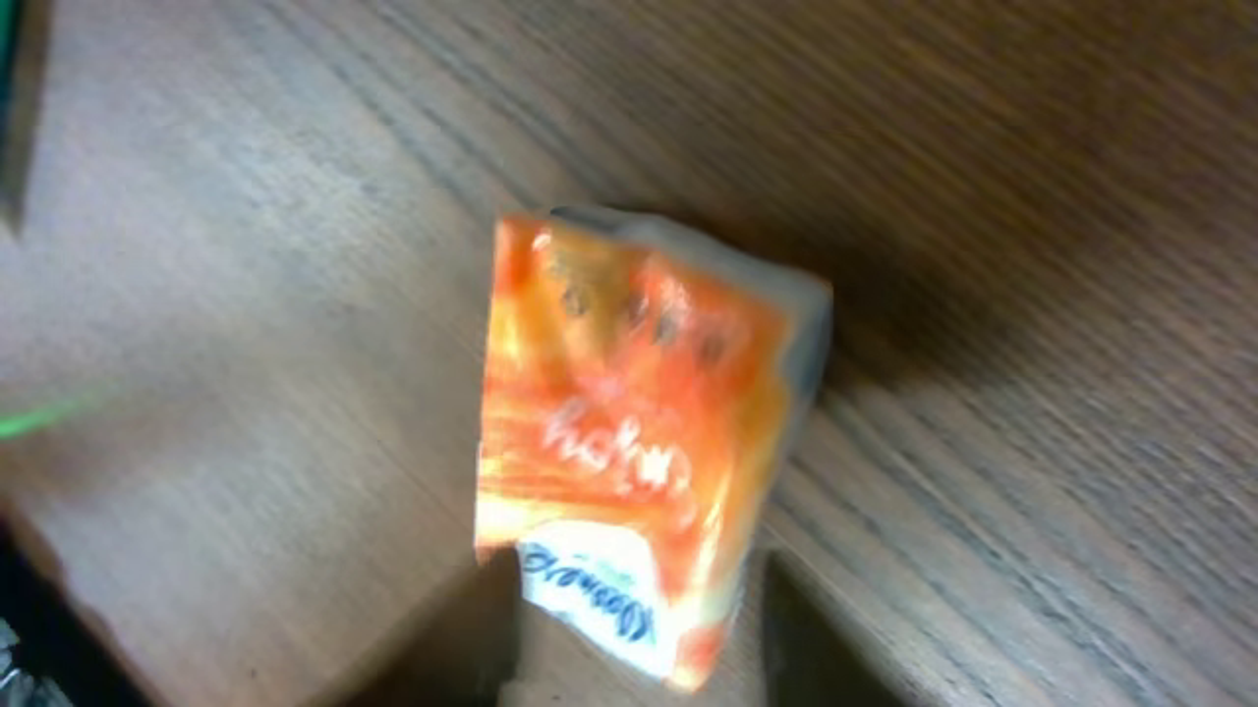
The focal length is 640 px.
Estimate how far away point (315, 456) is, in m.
0.18
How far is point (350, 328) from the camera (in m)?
0.16
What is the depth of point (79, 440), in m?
0.25
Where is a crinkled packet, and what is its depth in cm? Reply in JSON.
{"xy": [661, 334], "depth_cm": 8.9}
